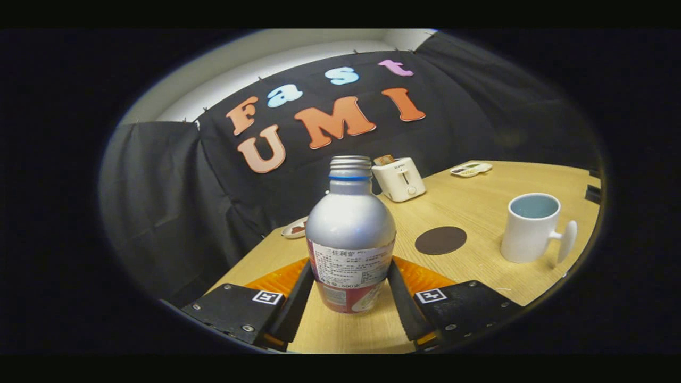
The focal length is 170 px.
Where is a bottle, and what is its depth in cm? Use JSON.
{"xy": [350, 239], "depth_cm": 9.6}
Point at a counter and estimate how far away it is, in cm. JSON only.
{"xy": [479, 201], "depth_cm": 31.7}
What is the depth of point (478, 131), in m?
0.748
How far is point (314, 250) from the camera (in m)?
0.110
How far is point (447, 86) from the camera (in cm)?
69.0
